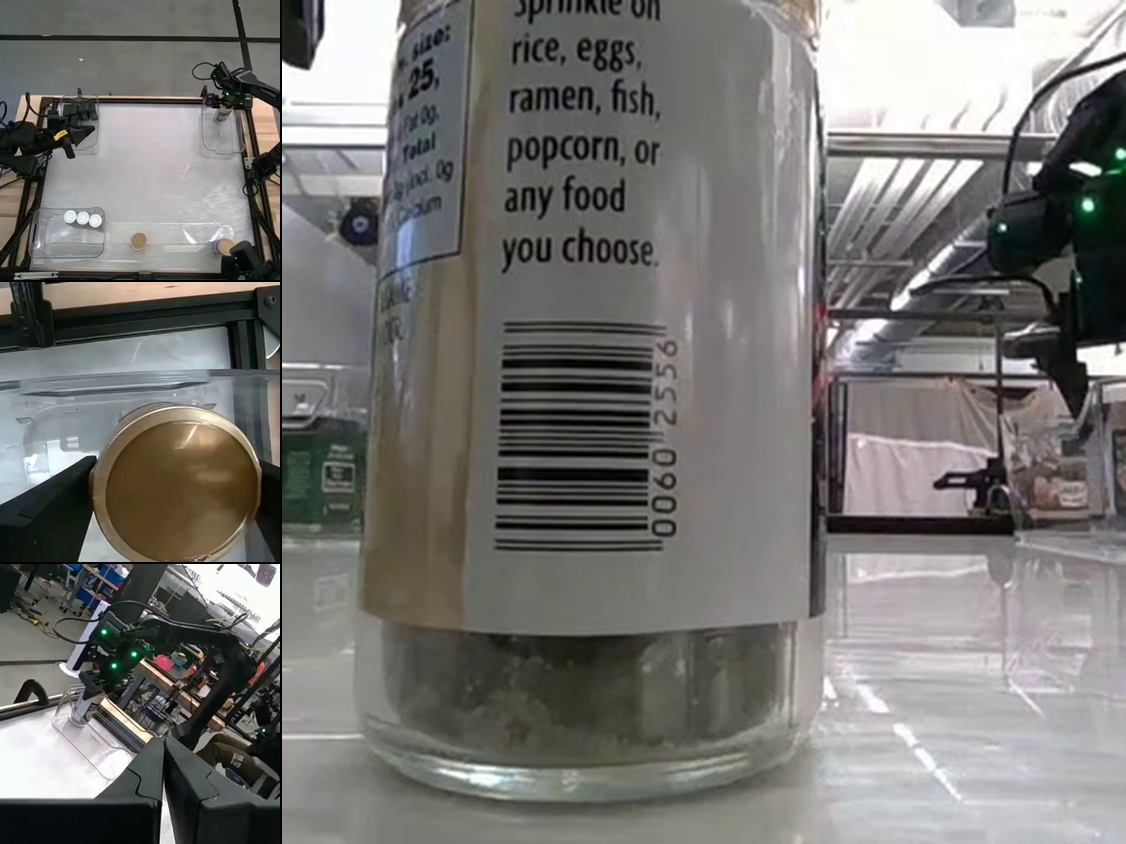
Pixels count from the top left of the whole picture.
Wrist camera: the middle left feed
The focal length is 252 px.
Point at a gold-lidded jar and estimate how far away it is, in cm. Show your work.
Position in the image: (176, 491)
Opposite edges: (91, 482), (260, 482)
Apparent size = 260 - 91 = 169 px
Physical size: about 5.8 cm
Distance from the camera = focal length * physical size / apparent size = 252 * 5.8 / 169 = 8.6 cm
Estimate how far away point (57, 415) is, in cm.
18.8
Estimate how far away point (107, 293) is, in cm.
18.2
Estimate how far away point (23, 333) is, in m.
0.161
